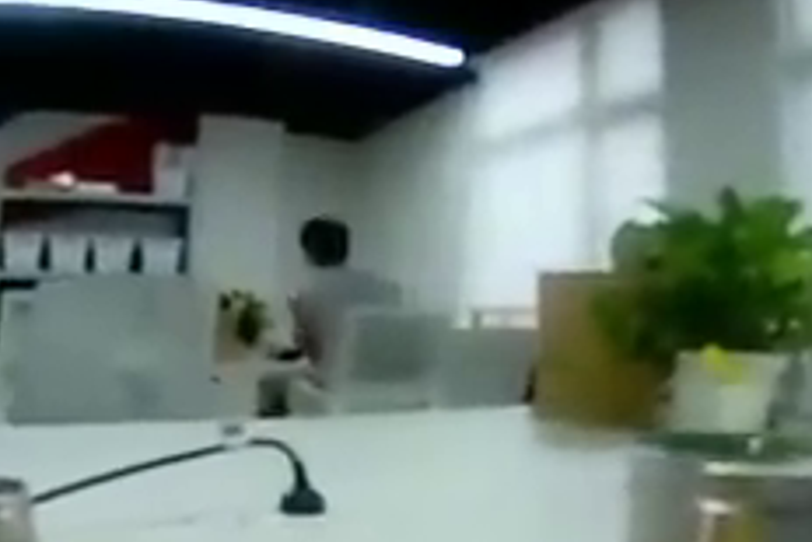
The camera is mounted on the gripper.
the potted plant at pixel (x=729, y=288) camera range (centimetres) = 95.7
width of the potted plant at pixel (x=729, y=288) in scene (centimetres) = 31.2
